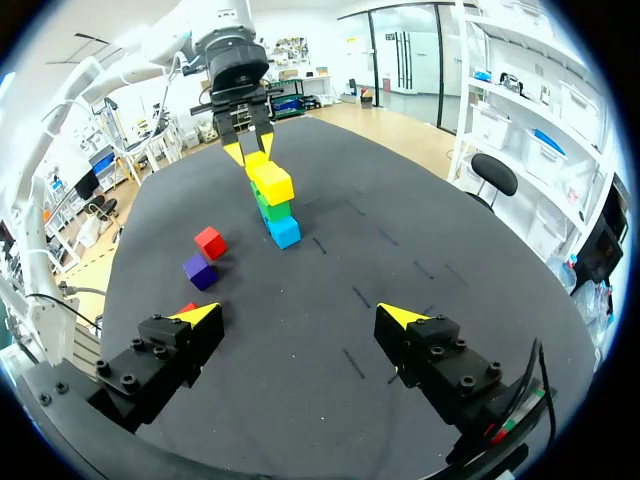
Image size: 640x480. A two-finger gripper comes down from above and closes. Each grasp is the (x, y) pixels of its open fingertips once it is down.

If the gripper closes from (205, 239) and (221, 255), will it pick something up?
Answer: Yes

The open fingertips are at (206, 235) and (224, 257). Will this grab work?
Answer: Yes

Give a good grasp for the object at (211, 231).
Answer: [[199, 258], [224, 236]]

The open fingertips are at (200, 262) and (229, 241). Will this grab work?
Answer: No

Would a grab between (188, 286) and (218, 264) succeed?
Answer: Yes

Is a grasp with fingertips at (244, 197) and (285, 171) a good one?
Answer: Yes

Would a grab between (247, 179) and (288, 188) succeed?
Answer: No

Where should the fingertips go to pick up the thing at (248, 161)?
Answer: [[245, 197], [302, 187]]

